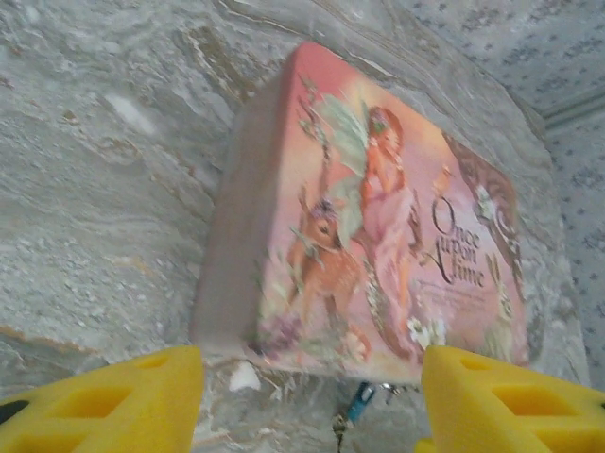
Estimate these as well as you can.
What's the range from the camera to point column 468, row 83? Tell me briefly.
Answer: Somewhere near 0.531 meters.
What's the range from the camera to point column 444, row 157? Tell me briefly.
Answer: Somewhere near 0.275 meters.
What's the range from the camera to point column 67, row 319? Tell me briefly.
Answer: Somewhere near 0.187 meters.
